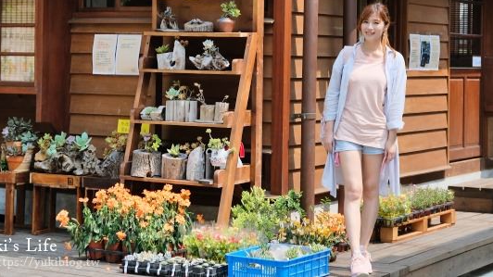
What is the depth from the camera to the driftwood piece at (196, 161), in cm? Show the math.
Edge pixels: (197, 146), (197, 181)
True span across the view: about 29.7 cm
Span in pixels = 181 - 146 = 35 px
Focal length: about 1070 px
Distance = focal length * true span / span in pixels = 1070 * 29.7 / 35 = 908.0 cm
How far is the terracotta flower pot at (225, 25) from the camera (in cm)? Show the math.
Edge pixels: (217, 24), (235, 24)
True span across the view: about 16.0 cm
Span in pixels = 235 - 217 = 18 px
Distance = focal length * true span / span in pixels = 1070 * 16.0 / 18 = 951.1 cm
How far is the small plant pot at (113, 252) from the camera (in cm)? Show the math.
Edge pixels: (116, 242), (116, 263)
True span across the view: about 16.8 cm
Span in pixels = 263 - 242 = 21 px
Distance = focal length * true span / span in pixels = 1070 * 16.8 / 21 = 856.0 cm
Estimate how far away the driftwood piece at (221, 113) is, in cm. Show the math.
Edge pixels: (221, 101), (221, 122)
True span across the view: about 18.0 cm
Span in pixels = 122 - 101 = 21 px
Distance = focal length * true span / span in pixels = 1070 * 18.0 / 21 = 917.1 cm
